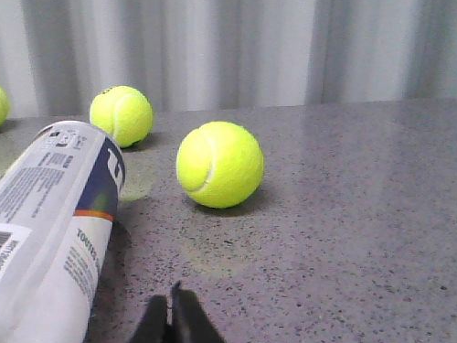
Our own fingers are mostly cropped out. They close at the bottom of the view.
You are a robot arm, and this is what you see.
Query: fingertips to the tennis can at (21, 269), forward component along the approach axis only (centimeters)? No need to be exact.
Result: Approx. 5 cm.
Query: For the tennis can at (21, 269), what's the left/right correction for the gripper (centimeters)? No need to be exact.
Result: Left 6 cm.
